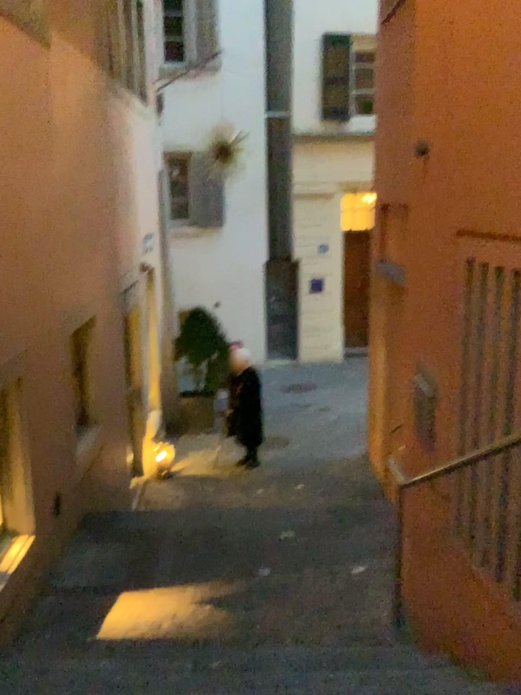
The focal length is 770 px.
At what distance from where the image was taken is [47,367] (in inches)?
196

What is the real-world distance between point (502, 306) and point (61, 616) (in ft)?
9.22

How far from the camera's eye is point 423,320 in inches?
139

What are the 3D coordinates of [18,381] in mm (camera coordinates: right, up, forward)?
(-1371, -195, 4354)

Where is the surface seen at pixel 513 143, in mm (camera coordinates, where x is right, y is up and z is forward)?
(818, 660, 2495)

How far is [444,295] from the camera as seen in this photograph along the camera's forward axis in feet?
10.3

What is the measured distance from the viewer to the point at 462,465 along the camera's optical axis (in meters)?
3.05

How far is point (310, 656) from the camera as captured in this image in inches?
120

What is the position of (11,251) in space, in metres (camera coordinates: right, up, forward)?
(-1.35, 0.52, 4.17)

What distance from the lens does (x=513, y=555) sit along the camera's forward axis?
2.60m

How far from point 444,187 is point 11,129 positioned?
2.42m

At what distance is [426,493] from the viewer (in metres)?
3.50

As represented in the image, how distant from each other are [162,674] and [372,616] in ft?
5.38

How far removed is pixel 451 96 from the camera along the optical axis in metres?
3.01

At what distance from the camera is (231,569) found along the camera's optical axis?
4767 mm

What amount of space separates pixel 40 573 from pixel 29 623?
2.33ft
